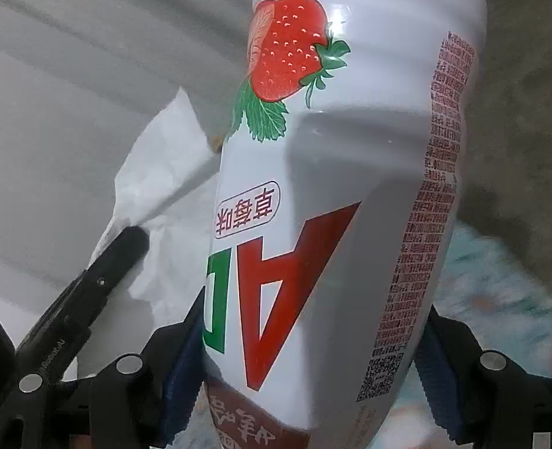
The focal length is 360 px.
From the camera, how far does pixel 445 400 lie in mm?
73

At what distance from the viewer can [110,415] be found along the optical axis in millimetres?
62

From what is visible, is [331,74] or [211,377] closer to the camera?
[331,74]

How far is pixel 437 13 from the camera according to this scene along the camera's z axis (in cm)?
6.5

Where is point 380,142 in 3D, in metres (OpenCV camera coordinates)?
(0.020, -0.016, 0.067)

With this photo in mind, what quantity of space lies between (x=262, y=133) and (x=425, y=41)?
0.041 metres

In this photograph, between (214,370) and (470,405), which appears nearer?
(470,405)

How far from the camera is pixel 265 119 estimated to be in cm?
7.5

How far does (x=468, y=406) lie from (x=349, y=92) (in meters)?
0.073

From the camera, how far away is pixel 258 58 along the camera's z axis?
0.255 feet

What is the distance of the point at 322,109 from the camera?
6.8 centimetres

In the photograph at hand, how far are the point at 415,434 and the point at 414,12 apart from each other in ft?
0.616

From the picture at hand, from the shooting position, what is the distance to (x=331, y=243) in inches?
2.78

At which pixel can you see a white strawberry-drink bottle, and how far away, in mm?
(340,169), 68 mm

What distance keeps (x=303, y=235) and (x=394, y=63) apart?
0.133 feet

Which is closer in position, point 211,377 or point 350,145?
point 350,145

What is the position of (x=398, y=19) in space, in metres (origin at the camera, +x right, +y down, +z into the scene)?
(0.025, -0.043, 0.064)

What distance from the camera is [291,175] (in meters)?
0.071
